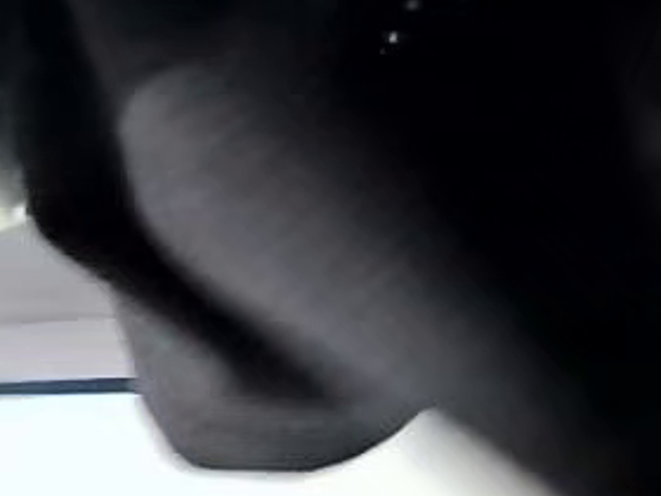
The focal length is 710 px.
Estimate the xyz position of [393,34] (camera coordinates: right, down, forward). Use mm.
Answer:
(7, -22, 75)

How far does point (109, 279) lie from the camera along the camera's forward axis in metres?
0.07

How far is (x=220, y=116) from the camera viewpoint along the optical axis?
59mm

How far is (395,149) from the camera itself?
63mm

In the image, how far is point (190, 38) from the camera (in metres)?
0.06

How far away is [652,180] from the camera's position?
8.5cm

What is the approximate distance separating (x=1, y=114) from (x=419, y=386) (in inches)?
1.89

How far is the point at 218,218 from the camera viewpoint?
0.203 ft

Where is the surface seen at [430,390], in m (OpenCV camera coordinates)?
(0.008, 0.012, 0.066)

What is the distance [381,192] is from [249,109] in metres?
0.01

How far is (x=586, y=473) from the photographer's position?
75 mm

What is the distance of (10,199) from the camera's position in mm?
80

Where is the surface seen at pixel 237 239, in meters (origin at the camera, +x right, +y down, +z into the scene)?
(-0.008, -0.001, 0.062)

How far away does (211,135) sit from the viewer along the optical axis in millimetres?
60
